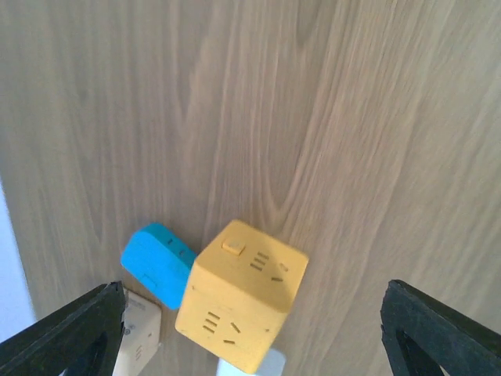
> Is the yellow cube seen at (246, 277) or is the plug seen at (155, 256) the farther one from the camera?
The plug
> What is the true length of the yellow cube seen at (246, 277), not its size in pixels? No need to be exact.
81 mm
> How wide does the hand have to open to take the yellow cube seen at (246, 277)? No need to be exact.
57 mm
